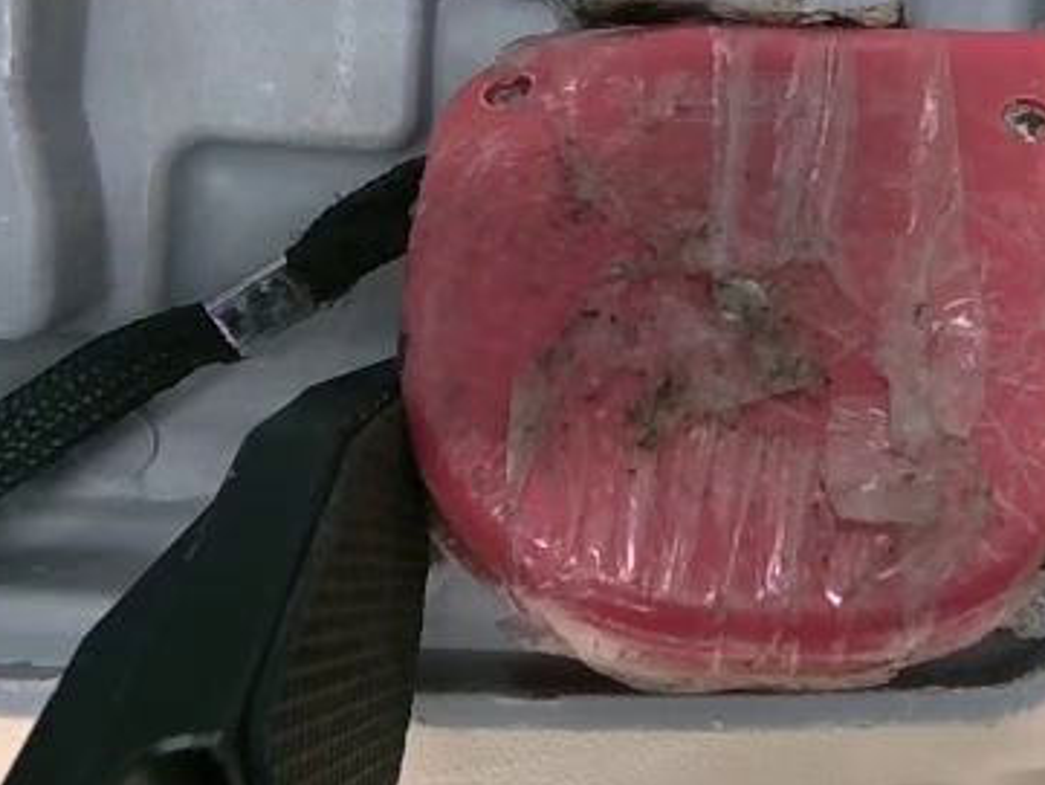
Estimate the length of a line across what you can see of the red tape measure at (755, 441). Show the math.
Actual span ≈ 5.4 cm
Edges: (755, 27), (755, 687)
Span in the image = 687 - 27 = 660 px
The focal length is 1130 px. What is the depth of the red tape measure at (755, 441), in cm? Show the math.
Depth = focal length × actual span / span in the image = 1130 × 5.4 / 660 = 9.2 cm
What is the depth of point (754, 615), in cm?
8.1
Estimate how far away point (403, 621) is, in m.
0.087
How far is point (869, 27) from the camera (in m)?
0.101
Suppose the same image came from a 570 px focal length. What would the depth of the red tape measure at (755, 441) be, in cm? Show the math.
Depth = focal length × actual span / span in the image = 570 × 5.4 / 660 = 4.7 cm
